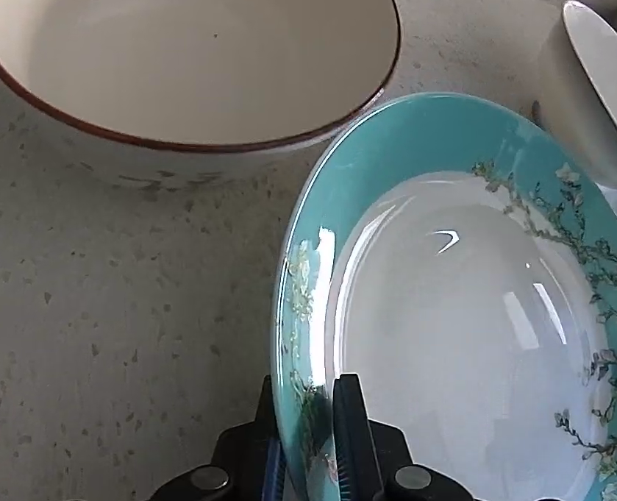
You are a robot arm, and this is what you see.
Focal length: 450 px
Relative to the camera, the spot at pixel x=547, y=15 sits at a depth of 13.0 in.
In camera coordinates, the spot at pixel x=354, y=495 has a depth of 2.8 in.
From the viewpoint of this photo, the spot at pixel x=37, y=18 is 4.8 in away.
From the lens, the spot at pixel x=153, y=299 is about 5.5 in away.
